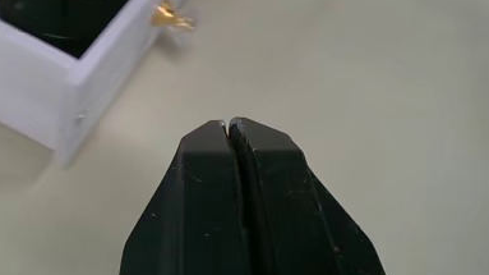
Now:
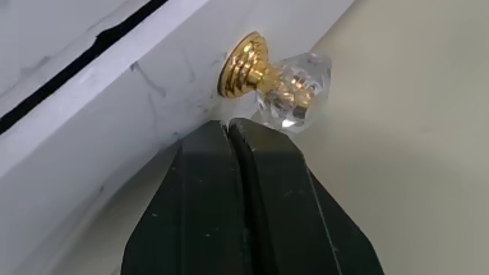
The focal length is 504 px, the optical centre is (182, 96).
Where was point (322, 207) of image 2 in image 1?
on the gripper
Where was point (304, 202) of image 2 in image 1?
on the gripper
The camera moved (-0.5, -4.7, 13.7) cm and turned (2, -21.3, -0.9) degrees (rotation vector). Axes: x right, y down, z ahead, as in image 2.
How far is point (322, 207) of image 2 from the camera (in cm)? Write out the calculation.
Match in image 1: it moves with the camera, so can't triangulate
Estimated depth ≈ 6.7 cm
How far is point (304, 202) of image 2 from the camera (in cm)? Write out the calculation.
Match in image 1: it moves with the camera, so can't triangulate
Estimated depth ≈ 6.7 cm
